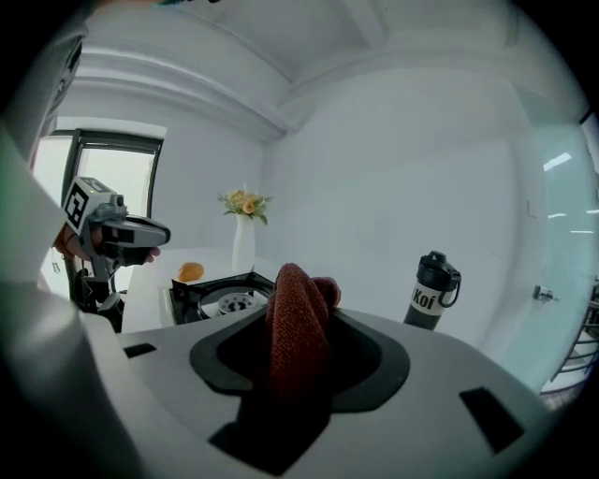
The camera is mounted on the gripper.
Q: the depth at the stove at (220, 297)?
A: 23.4 cm
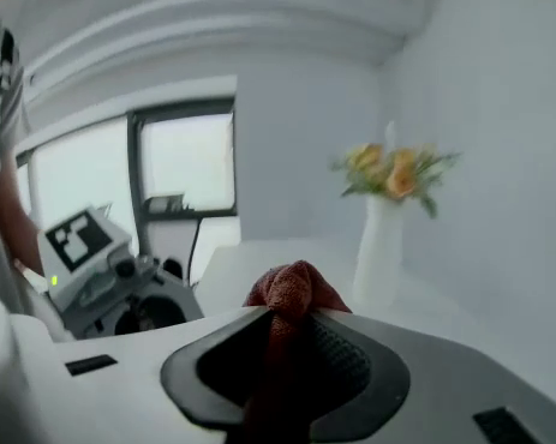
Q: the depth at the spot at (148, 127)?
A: 126.2 cm
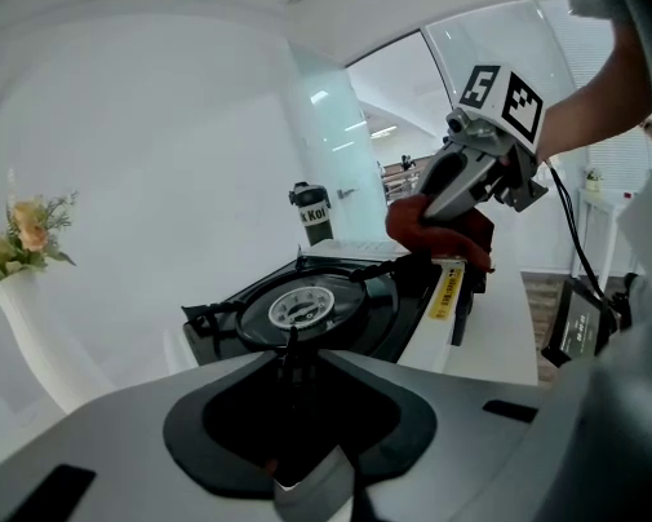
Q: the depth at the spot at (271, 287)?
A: 23.5 cm
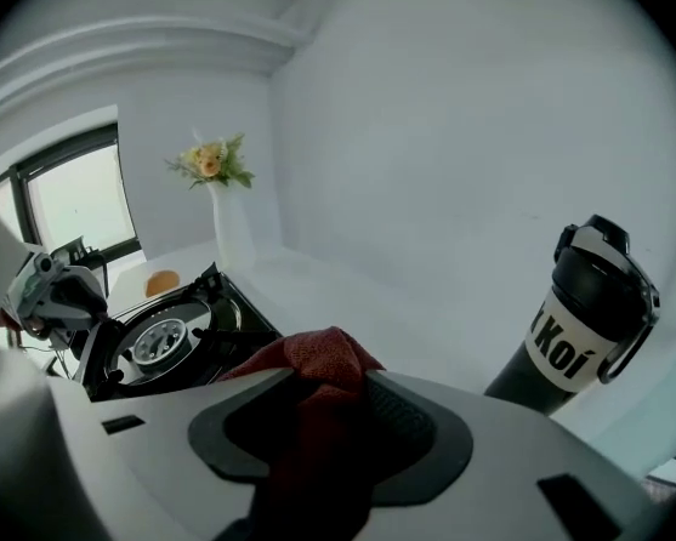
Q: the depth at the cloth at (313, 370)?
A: 9.5 cm
